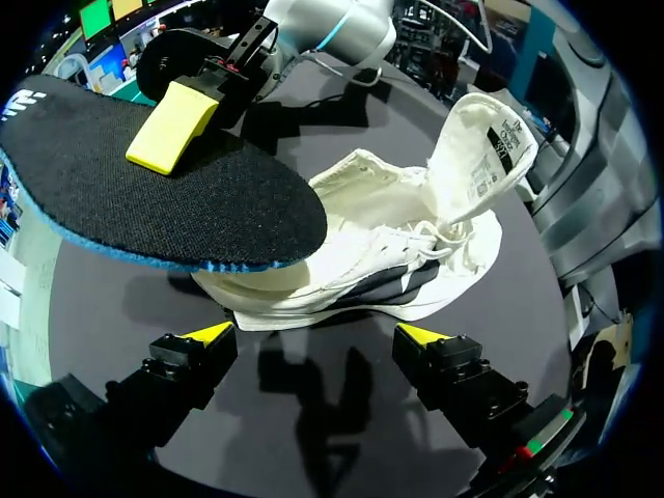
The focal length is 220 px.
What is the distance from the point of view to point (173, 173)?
0.064 metres

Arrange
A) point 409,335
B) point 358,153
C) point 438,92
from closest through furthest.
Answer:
point 409,335
point 358,153
point 438,92

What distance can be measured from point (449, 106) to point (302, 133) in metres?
2.731

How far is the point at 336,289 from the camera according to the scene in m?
0.117

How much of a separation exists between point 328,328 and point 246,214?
0.144 metres

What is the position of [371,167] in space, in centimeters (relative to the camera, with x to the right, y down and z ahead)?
(2.9, -4.9, 12.6)

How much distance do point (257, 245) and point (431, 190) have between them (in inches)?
4.89

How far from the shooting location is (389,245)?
0.353 ft

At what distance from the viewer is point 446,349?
0.068m

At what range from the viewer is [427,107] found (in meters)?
0.386

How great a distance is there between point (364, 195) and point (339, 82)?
454mm

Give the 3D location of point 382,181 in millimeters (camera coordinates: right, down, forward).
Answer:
(38, -45, 138)

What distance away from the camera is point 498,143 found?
8.3cm

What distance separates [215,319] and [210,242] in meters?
0.162

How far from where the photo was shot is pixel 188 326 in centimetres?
18.2

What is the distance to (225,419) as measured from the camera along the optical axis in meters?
0.143

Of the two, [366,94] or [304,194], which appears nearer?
[304,194]

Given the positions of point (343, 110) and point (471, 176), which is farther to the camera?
point (343, 110)

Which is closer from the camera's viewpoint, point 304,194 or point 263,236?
point 263,236

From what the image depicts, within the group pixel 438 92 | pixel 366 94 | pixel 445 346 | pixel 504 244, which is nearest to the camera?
pixel 445 346

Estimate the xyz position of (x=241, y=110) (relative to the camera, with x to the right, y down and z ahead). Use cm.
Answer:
(-6.5, -10.8, 13.8)

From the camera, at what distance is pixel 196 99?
6.3 centimetres

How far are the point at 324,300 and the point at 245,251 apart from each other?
0.222ft
